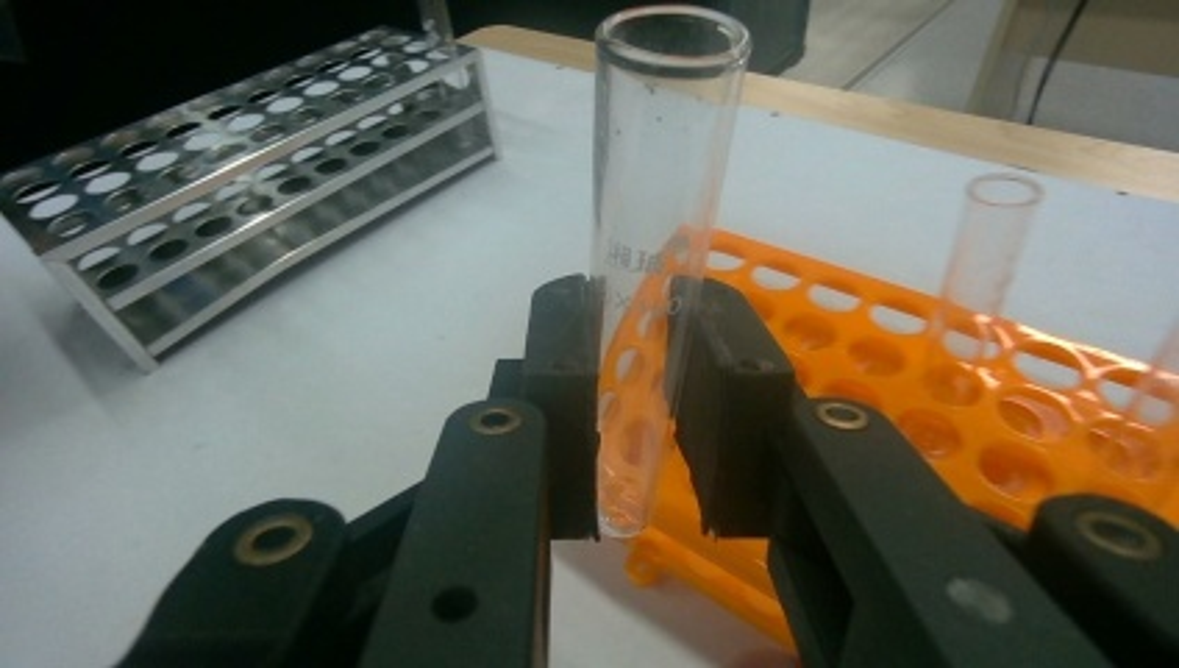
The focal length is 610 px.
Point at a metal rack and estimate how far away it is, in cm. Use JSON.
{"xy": [165, 251], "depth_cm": 29.2}
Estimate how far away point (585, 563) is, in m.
0.206
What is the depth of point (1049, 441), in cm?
16.7
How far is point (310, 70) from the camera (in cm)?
36.2
